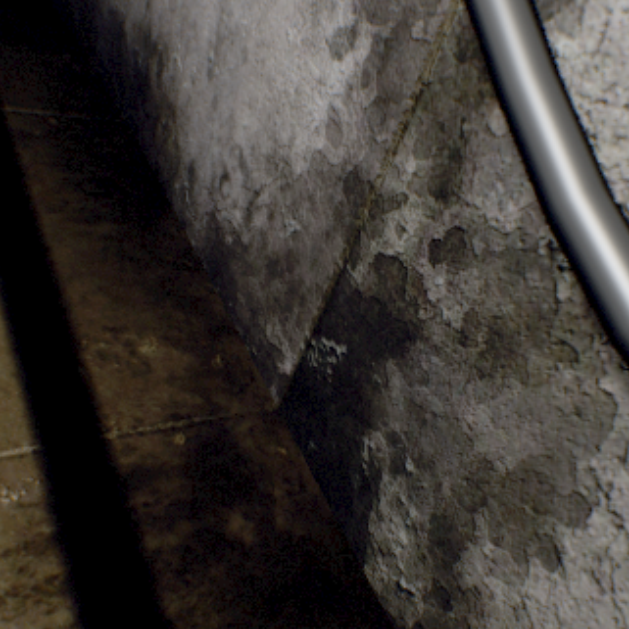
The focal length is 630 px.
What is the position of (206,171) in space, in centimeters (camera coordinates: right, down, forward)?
(-28, -36, 163)

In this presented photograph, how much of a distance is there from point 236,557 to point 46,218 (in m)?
1.02

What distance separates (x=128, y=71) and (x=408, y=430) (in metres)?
1.63

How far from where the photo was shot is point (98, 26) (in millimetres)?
2250

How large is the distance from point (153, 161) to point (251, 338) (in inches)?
30.9

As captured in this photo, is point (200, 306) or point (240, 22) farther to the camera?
point (200, 306)

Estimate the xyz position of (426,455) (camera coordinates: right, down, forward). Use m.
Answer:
(0.18, 0.23, 1.00)

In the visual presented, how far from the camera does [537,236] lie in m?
0.79

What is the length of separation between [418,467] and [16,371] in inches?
32.0

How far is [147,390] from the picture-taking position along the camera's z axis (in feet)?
4.35

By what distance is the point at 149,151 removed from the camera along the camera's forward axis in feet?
6.52

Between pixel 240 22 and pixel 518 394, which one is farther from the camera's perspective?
pixel 240 22

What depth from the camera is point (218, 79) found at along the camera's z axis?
1530 mm

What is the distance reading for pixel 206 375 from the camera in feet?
4.64

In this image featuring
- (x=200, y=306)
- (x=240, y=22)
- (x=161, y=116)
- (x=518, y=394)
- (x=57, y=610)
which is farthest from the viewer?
(x=161, y=116)

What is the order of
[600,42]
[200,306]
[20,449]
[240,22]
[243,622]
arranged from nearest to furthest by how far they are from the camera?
1. [600,42]
2. [243,622]
3. [20,449]
4. [240,22]
5. [200,306]

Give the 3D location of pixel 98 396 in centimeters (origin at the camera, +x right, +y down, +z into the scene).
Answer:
(-44, 17, 127)

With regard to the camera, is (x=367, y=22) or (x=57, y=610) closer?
(x=57, y=610)

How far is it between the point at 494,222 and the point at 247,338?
0.80 m

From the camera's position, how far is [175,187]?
6.01 feet

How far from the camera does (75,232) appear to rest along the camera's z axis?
163 centimetres

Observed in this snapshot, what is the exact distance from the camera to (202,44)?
5.21 feet

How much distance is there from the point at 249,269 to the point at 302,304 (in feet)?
0.80
